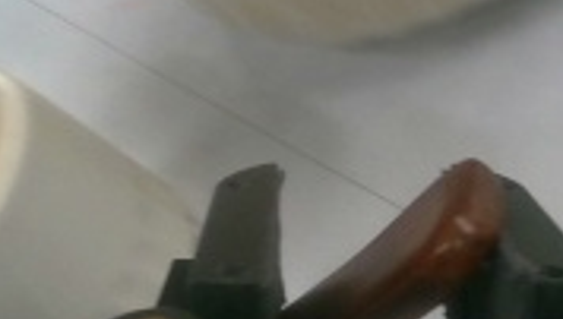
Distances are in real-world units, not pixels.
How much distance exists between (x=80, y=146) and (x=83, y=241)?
0.02 meters

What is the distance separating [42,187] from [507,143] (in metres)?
0.10

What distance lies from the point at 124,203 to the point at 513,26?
108 mm

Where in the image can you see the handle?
[393,273]

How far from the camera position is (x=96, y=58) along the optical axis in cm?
27.5

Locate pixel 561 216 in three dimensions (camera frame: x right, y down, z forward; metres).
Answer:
(0.061, 0.012, 0.146)

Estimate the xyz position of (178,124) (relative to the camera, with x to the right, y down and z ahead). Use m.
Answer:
(-0.034, -0.011, 0.231)

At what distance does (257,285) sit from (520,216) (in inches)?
1.38

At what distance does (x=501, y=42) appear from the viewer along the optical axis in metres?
0.17

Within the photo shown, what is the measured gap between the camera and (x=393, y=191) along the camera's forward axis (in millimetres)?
172

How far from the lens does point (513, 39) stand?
173 mm

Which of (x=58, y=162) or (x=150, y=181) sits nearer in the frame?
(x=58, y=162)

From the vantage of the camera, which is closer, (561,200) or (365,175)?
(561,200)

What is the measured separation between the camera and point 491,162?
161mm

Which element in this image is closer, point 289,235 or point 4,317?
point 4,317

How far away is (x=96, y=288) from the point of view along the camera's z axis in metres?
0.16

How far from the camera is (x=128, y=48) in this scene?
0.27m

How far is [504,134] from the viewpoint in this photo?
0.535 feet
